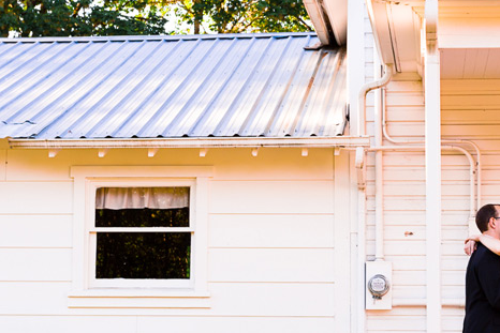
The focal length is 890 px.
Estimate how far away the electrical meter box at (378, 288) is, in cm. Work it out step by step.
Endpoints: (378, 260), (378, 309)
Physical size ≈ 40.1 cm
Apparent size = 309 - 260 = 49 px
Distance = focal length · physical size / apparent size = 890 · 40.1 / 49 = 728.3 cm
